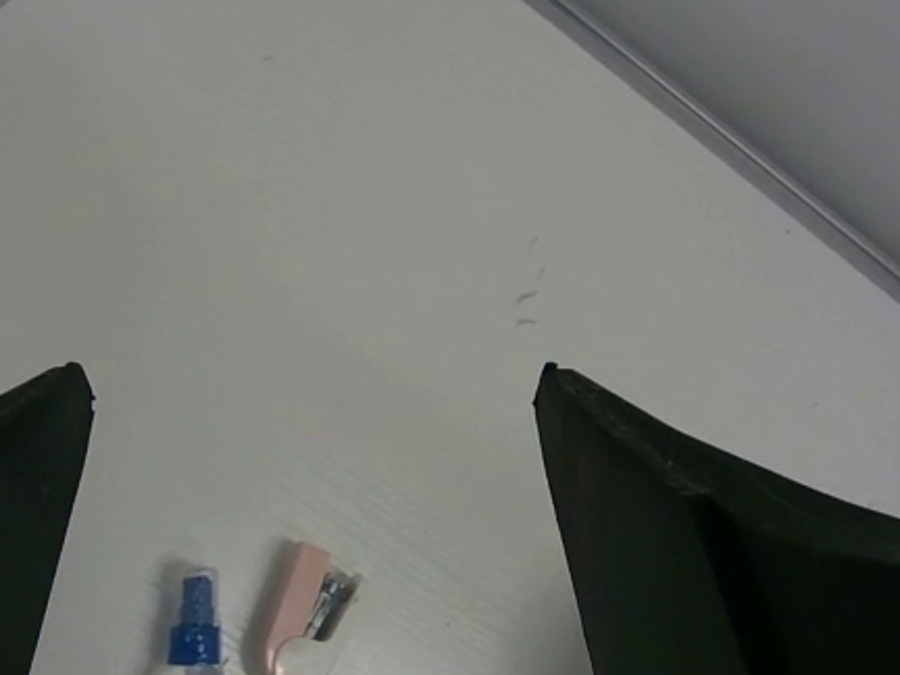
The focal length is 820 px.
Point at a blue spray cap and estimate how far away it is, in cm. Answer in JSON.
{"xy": [194, 638], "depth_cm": 35.6}
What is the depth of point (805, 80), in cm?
62.1
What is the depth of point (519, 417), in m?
0.481
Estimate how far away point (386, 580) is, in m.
0.419
